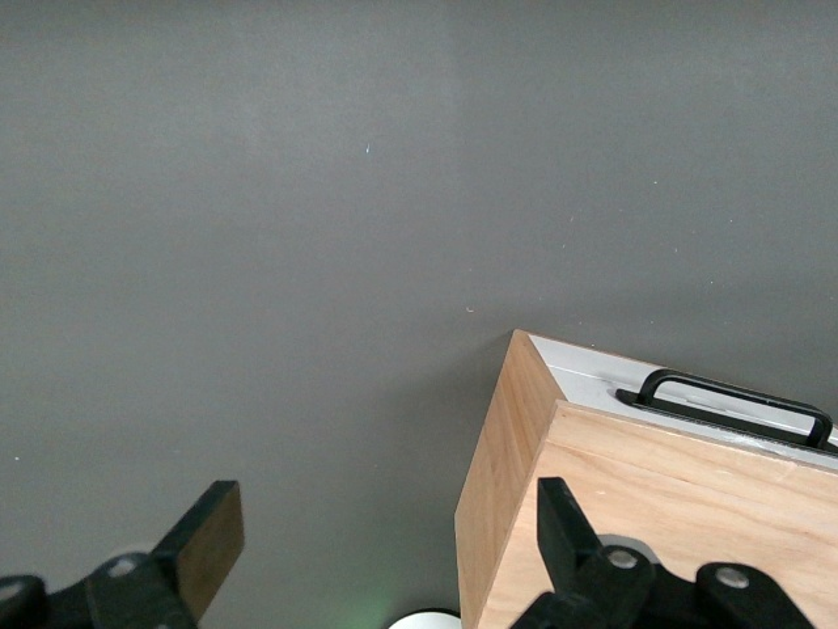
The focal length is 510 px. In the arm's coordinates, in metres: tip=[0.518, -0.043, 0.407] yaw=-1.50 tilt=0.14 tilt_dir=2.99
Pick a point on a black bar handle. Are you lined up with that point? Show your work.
Black bar handle: at (819, 429)
Spot straight below the gripper: (425, 292)
Gap right in the picture ≈ 0.343 m
Gap up in the picture ≈ -0.098 m
Picture right, in the arm's axes = (cos(yaw), sin(yaw)) = (cos(-1.50), sin(-1.50)) = (0.071, -0.997)
Picture up, in the arm's axes = (-sin(yaw), cos(yaw)) = (0.997, 0.071)
Move = gap right * picture right + gap up * picture up = 0.343 * (0.071, -0.997) + (-0.098) * (0.997, 0.071) = (-0.073, -0.349) m
Goal = tip + move = (0.518, -0.043) + (-0.073, -0.349) = (0.445, -0.392) m
Length of the move = sqrt((-0.073)^2 + (-0.349)^2) = 0.357 m
Lined up (within 0.02 m)? 0.357 >= 0.02, so no
